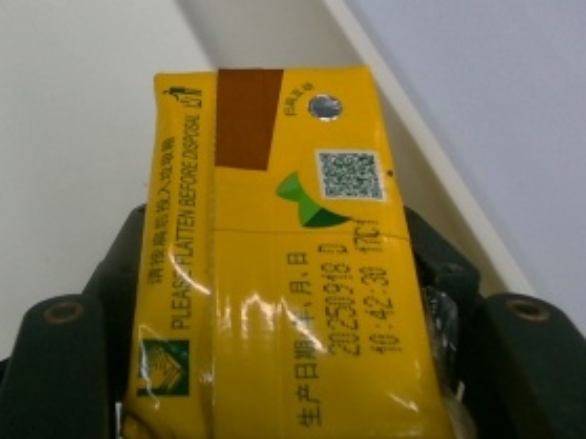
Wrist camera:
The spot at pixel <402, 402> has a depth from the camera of 6.7 centimetres.
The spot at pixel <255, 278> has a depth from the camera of 7.2 centimetres.
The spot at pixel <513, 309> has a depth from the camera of 7.5 centimetres.
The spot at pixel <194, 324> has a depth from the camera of 6.9 centimetres.
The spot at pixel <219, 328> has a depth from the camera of 6.8 centimetres.
